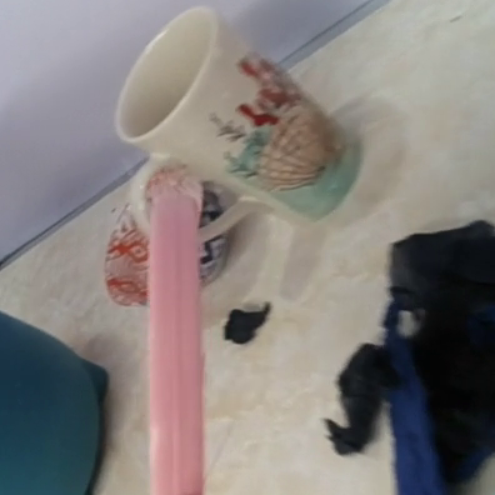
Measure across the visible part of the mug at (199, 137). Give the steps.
Physical span ≈ 12.5 cm
Edges: (131, 69), (270, 207)
Span in pixels = √((270 - 131)² + (207 - 69)²) = 196 px
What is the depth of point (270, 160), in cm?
37.0
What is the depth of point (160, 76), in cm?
40.1
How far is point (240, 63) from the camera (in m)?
0.34
